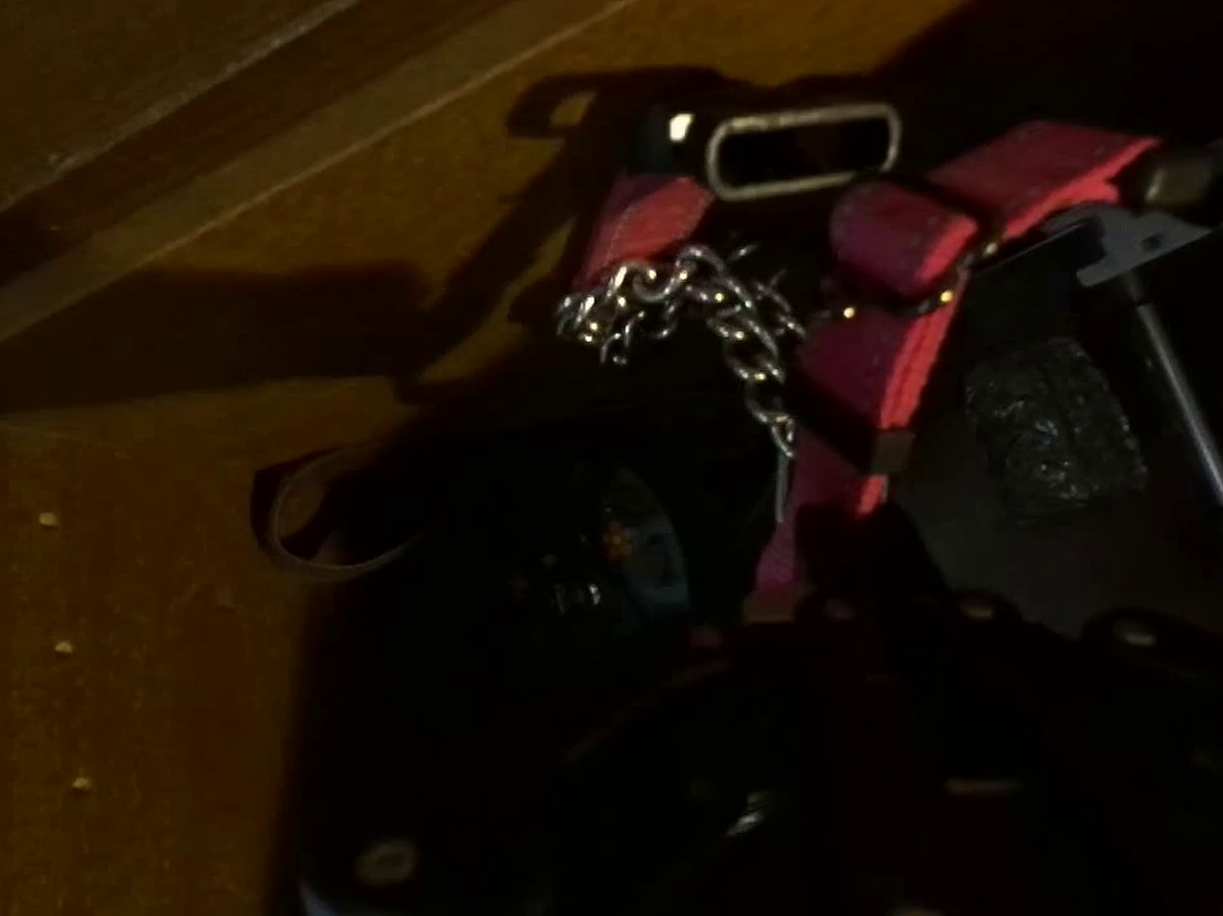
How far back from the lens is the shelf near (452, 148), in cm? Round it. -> 19 cm
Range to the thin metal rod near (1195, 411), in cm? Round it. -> 41 cm
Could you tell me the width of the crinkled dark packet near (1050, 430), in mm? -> 61 mm
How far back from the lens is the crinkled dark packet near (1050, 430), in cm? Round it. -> 44 cm
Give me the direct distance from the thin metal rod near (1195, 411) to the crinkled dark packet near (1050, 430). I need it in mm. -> 59 mm
